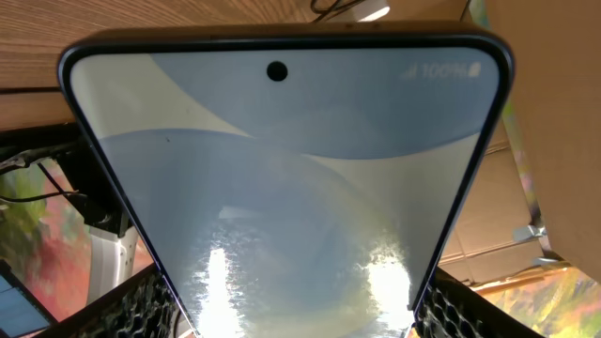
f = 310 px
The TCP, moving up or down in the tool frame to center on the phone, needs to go 52 mm up.
